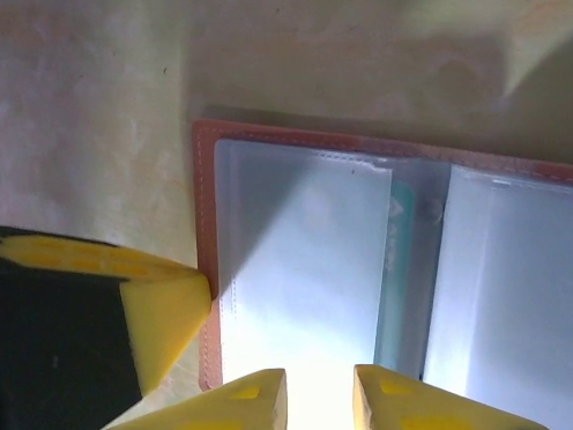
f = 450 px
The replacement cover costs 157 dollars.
Query: Please report the distance between the lens and the spot at (406, 271). (in millimeters) Roughly is fine.
Result: The depth is 112 mm.
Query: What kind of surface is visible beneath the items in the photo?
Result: A mottled beige, marble-like surface
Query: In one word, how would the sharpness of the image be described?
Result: Soft
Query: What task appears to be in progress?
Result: Handling an open wallet or card holder
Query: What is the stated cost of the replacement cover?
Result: The replacement cover costs 157 dollars.
Query: In this image, which is closer: pixel (44, 310) or pixel (214, 50)?
Result: Pixel (44, 310) is closest.
